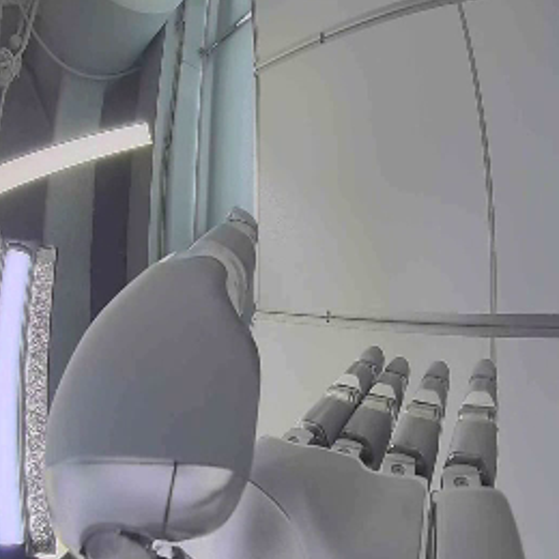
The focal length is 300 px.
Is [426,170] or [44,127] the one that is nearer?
[426,170]

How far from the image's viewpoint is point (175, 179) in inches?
64.89

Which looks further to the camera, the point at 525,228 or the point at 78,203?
the point at 78,203

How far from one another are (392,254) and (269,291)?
50.7 cm

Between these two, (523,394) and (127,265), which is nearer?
(523,394)

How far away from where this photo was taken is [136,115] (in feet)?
5.352

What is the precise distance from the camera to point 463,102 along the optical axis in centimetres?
69.0

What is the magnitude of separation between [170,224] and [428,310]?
1421 millimetres

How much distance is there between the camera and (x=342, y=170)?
95.6 cm

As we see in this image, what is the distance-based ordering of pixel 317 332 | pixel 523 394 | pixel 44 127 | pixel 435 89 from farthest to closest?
pixel 44 127 → pixel 317 332 → pixel 435 89 → pixel 523 394

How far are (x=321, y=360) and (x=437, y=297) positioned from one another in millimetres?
439

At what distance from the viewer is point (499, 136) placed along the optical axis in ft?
2.094

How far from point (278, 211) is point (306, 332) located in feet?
1.284

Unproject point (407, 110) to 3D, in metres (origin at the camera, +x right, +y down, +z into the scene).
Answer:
(0.400, -0.420, 0.800)

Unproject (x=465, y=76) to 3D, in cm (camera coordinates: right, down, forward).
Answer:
(54.9, -47.6, 67.6)

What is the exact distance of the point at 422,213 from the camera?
798 millimetres

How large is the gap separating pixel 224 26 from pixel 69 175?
1247 millimetres

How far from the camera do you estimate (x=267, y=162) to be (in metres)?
1.161

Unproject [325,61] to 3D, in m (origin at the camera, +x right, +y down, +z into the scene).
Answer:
(0.174, -0.650, 0.962)

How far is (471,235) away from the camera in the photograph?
2.325ft

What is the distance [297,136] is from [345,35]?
0.357m

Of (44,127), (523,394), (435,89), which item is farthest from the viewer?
(44,127)

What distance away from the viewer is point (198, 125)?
174.9 centimetres
